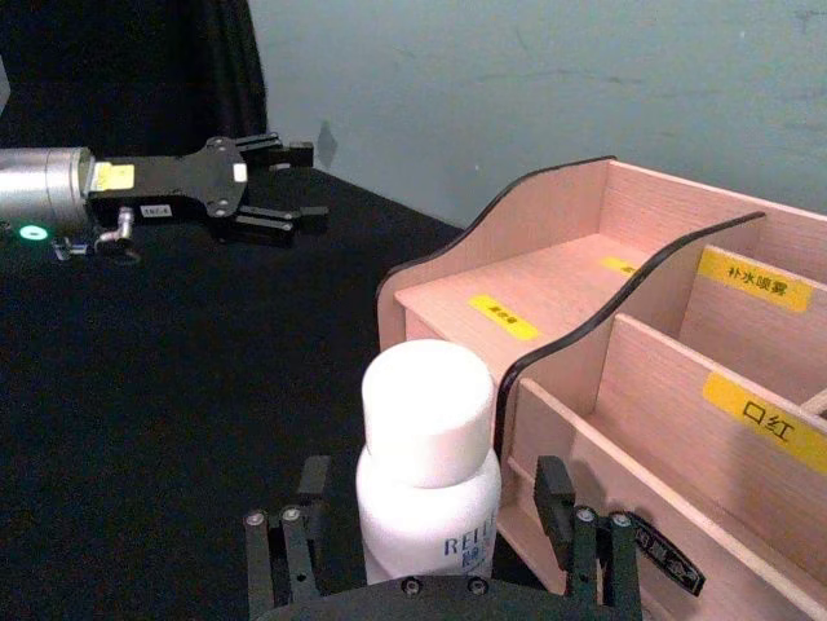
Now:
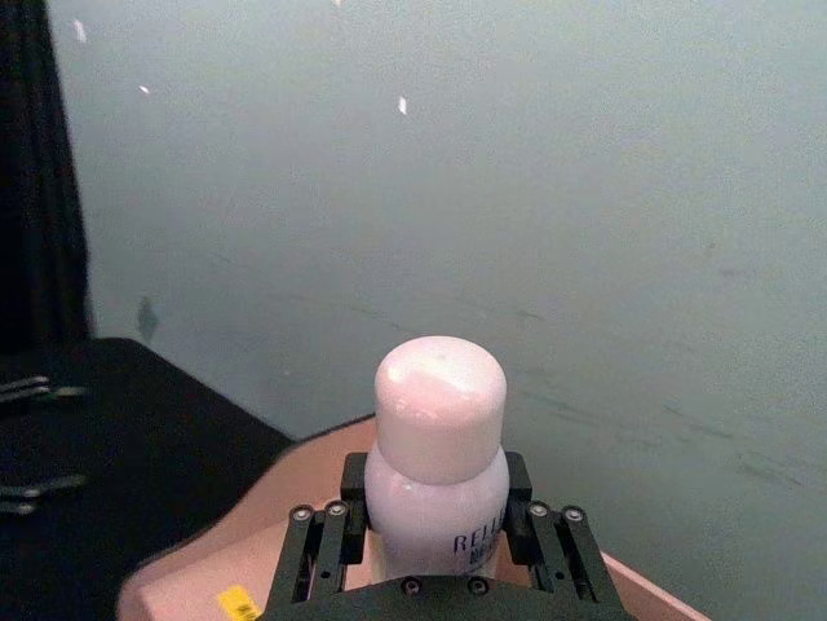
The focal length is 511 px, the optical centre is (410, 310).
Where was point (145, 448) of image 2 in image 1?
[346, 242]
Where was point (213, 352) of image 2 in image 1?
[395, 162]
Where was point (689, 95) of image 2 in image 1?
out of view
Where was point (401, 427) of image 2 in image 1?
moved
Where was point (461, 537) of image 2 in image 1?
moved
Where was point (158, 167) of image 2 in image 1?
out of view
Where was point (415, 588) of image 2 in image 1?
on the gripper
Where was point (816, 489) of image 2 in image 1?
out of view
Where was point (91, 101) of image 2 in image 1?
out of view
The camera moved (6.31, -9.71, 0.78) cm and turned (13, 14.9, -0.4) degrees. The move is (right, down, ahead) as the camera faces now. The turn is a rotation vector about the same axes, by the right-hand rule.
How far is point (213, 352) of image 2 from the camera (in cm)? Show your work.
Same point in image 1: (395, 162)
Lens distortion: small
Corrected for the turn = (395, 162) rotated by (-13, -14.9, 0.4) degrees = (261, 278)
Disparity in y = 278 - 352 = -74 px
Pixels from centre = 278 - 310 = -32 px
Depth = (focal length × move down - pixels from centre × move ahead) / disparity = (511 × (-9.71) - (-32) × 0.78) / (-74) = (-4961.81 - (-24.96)) / (-74) = -4936.85 / (-74) = 66.7 cm
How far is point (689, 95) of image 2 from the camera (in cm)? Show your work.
Same point in image 1: out of view, so can't triangulate
Estimated depth ≈ 28.0 cm
